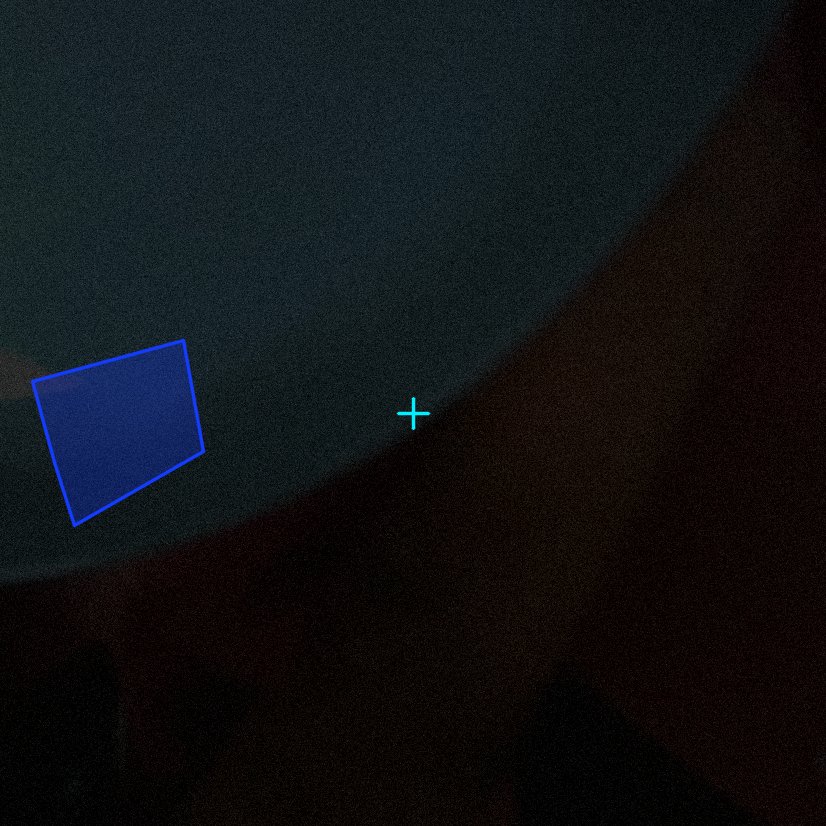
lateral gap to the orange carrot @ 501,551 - Right 1.9 centimeters.
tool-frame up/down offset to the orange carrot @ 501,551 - Up 2.8 centimeters.
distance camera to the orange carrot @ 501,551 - 7.4 centimeters.
